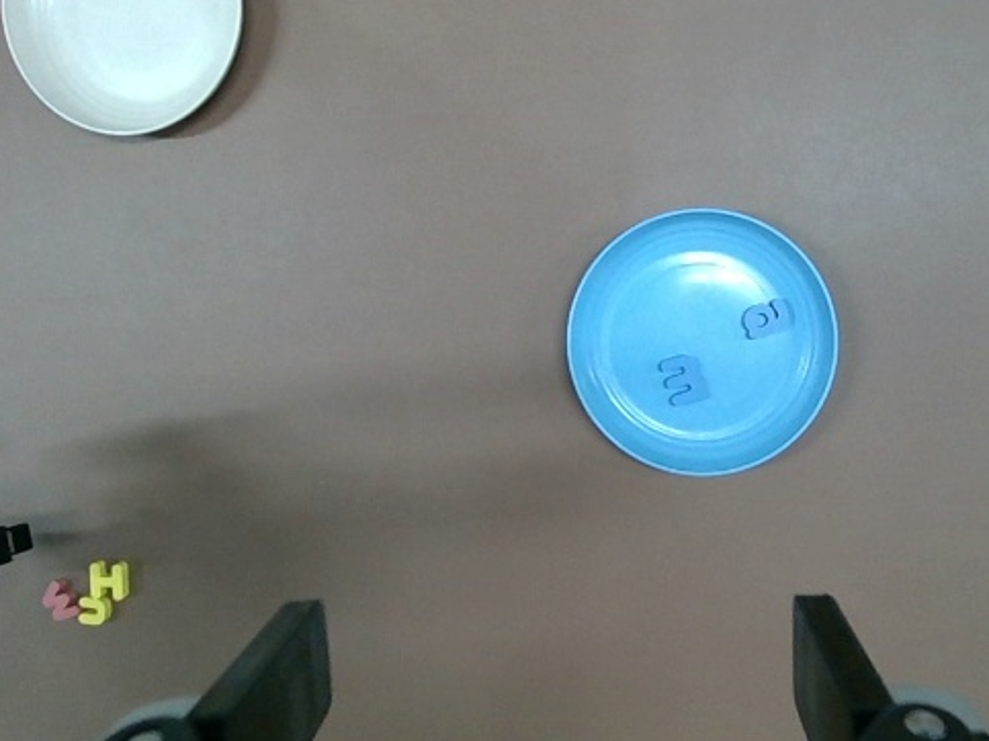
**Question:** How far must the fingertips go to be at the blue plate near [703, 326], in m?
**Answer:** 0.443 meters.

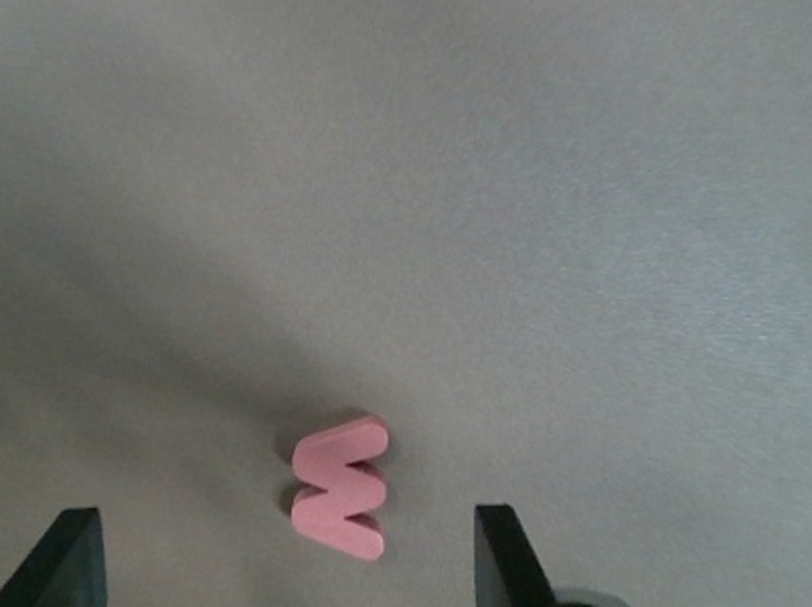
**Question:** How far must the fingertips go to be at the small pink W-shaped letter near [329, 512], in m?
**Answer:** 0.040 meters.

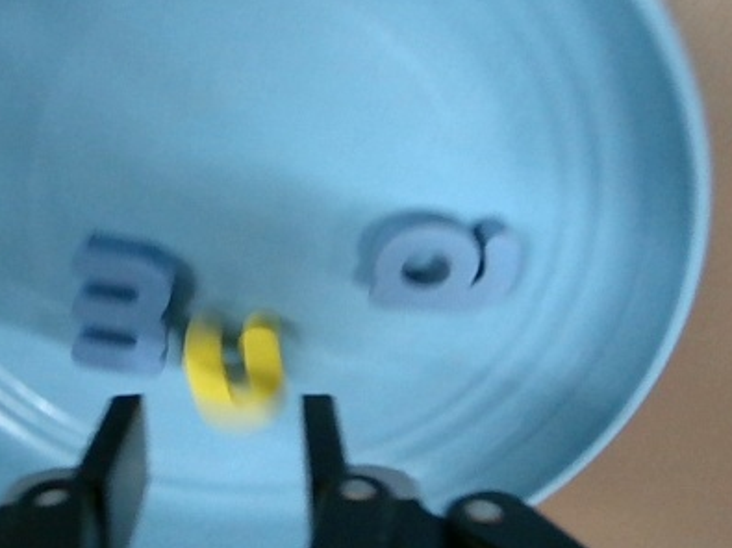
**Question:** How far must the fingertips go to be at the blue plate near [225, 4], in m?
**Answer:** 0.095 meters.

